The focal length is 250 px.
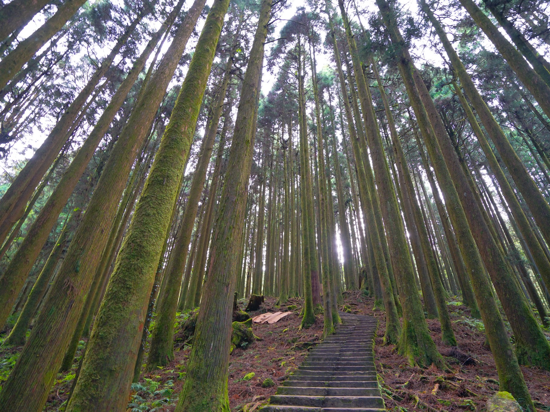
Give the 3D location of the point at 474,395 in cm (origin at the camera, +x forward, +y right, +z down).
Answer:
(390, 325, 308)

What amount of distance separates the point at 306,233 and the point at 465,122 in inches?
330

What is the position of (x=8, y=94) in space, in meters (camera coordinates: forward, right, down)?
(12.36, -12.62, -5.31)

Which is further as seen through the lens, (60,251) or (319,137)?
(319,137)

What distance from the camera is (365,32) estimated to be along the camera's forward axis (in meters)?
8.11

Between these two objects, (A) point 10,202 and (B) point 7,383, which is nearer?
(B) point 7,383

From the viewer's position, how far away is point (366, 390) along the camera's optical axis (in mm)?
4031

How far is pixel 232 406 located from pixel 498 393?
12.8ft

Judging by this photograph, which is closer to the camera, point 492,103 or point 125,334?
point 125,334

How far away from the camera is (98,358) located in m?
2.07

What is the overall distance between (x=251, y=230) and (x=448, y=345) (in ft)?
72.5

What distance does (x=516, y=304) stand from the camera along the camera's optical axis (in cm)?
431

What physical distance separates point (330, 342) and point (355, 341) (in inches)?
29.2

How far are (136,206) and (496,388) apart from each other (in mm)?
6444

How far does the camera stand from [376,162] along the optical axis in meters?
7.24

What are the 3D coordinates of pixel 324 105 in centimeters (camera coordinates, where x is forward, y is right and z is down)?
(1769, 357, -720)

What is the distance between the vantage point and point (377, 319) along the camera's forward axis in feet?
34.4

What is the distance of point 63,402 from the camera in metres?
5.01

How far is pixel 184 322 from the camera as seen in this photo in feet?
32.7

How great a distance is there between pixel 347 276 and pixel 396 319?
56.4 ft

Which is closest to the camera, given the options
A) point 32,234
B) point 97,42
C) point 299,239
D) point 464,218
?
point 464,218

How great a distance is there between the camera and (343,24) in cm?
1211

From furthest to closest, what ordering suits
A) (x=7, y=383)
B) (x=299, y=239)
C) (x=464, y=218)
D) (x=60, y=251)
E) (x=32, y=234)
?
1. (x=299, y=239)
2. (x=60, y=251)
3. (x=32, y=234)
4. (x=464, y=218)
5. (x=7, y=383)
